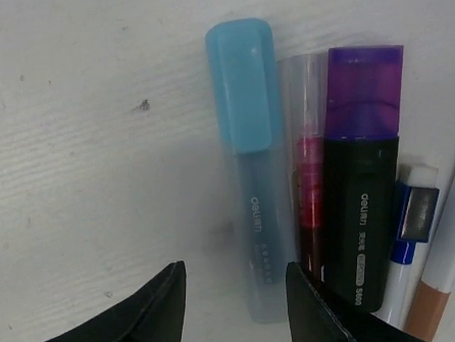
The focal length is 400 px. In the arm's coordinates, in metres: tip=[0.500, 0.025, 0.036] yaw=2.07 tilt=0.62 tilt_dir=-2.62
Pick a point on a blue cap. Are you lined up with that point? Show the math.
Blue cap: at (238, 44)
Spot straight below the gripper: (235, 240)
Gap right in the image ≈ 0.001 m
Gap up in the image ≈ 0.073 m
Image right, in the arm's axes = (cos(yaw), sin(yaw)) = (cos(2.07), sin(2.07)) = (-0.479, 0.878)
Image up, in the arm's axes = (-sin(yaw), cos(yaw)) = (-0.878, -0.479)
Move = gap right × image right + gap up × image up = 0.001 × (-0.479, 0.878) + 0.073 × (-0.878, -0.479) = (-0.065, -0.034) m
New position = tip + move = (0.500, 0.025) + (-0.065, -0.034) = (0.435, -0.009) m
Distance to move = √((-0.065)² + (-0.034)²) = 0.073 m
Lined up (within 0.02 m)? 0.073 ≥ 0.02, so no
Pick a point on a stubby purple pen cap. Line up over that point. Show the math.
Stubby purple pen cap: at (363, 109)
Spot straight below the gripper: (235, 240)
Gap right in the image ≈ 0.045 m
Gap up in the image ≈ 0.052 m
Image right, in the arm's axes = (cos(yaw), sin(yaw)) = (cos(2.07), sin(2.07)) = (-0.479, 0.878)
Image up, in the arm's axes = (-sin(yaw), cos(yaw)) = (-0.878, -0.479)
Move = gap right × image right + gap up × image up = 0.045 × (-0.479, 0.878) + 0.052 × (-0.878, -0.479) = (-0.067, 0.015) m
New position = tip + move = (0.500, 0.025) + (-0.067, 0.015) = (0.433, 0.040) m
Distance to move = √((-0.067)² + 0.015²) = 0.069 m
Lined up before moving (within 0.02 m)? 0.069 ≥ 0.02, so no
